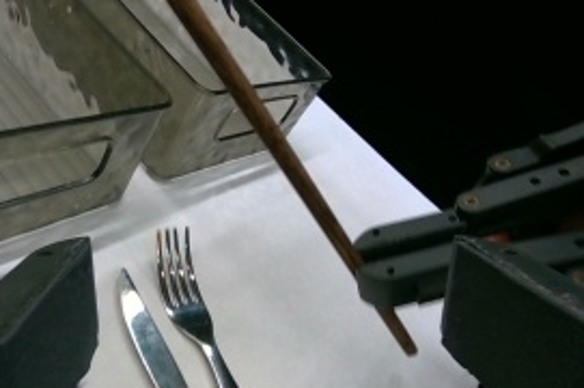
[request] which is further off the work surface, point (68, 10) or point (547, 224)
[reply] Point (547, 224)
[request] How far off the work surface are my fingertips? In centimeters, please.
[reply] 13.1 cm
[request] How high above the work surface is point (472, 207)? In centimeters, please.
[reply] 14.1 cm
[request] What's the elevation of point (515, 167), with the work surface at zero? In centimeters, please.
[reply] 15.5 cm
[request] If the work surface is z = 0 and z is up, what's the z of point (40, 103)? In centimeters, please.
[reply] 0.0 cm
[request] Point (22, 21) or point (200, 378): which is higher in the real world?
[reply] Point (22, 21)
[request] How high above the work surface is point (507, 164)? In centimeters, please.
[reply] 15.4 cm
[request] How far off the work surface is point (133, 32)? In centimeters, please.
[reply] 7.0 cm
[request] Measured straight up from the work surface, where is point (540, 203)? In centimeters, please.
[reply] 15.4 cm
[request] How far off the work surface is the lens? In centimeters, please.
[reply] 20.4 cm
